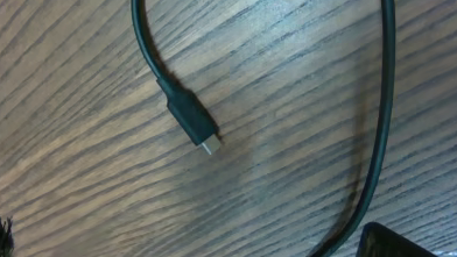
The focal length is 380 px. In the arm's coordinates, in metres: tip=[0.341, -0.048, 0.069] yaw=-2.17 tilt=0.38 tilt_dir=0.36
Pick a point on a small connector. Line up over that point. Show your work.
Small connector: pixel (196, 121)
Where the gripper would land: (245, 145)
Error right in the image ~ -0.023 m
Error up in the image ~ 0.010 m
Image right, in the arm's axes = (cos(yaw), sin(yaw)) = (cos(-2.17), sin(-2.17)) = (-0.564, -0.826)
Image up, in the arm's axes = (-sin(yaw), cos(yaw)) = (0.826, -0.564)
Move = error right * image right + error up * image up = -0.023 * (-0.564, -0.826) + 0.010 * (0.826, -0.564) = (0.021, 0.013) m
Target = tip + move = (0.341, -0.048) + (0.021, 0.013) = (0.362, -0.035) m
Distance to move = sqrt(0.021**2 + 0.013**2) = 0.025 m
Lined up already (within 0.02 m)? 0.025 >= 0.02, so no
